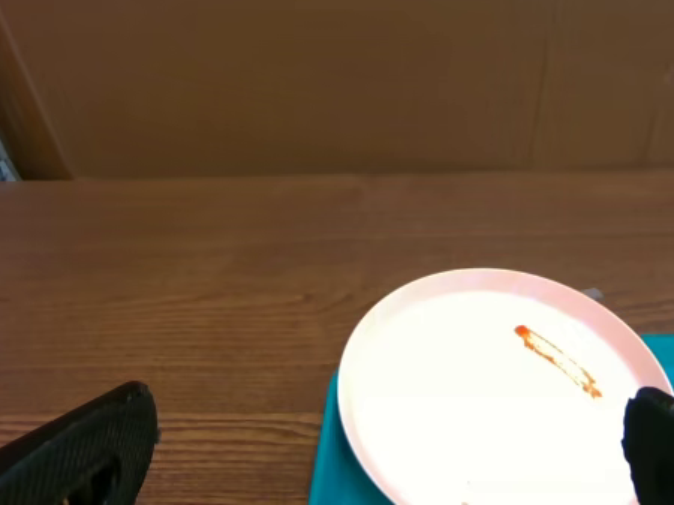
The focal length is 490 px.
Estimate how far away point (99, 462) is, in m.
0.078
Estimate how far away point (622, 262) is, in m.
0.429
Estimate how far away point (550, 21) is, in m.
0.514
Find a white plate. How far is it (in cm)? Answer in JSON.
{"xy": [477, 429], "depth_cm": 28.4}
